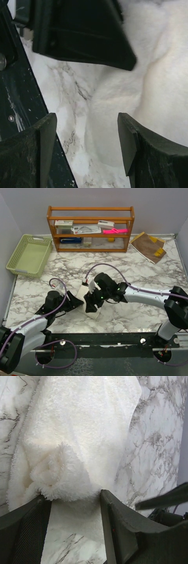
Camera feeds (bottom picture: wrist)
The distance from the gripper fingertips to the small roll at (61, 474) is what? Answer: Roughly 0.031 meters
